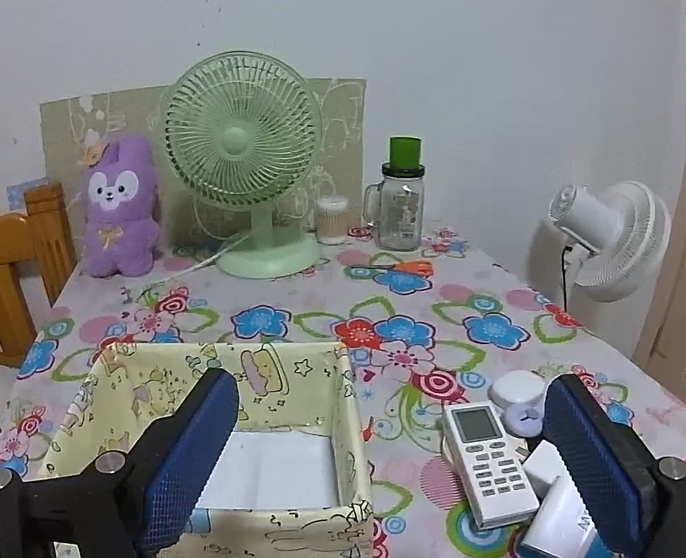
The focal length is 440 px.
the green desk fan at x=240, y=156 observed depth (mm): 526
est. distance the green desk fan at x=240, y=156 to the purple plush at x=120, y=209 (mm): 242
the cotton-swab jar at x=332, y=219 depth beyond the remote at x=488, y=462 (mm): 453
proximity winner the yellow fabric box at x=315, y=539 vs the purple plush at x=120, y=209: yellow fabric box
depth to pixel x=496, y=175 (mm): 895
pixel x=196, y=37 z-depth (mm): 622
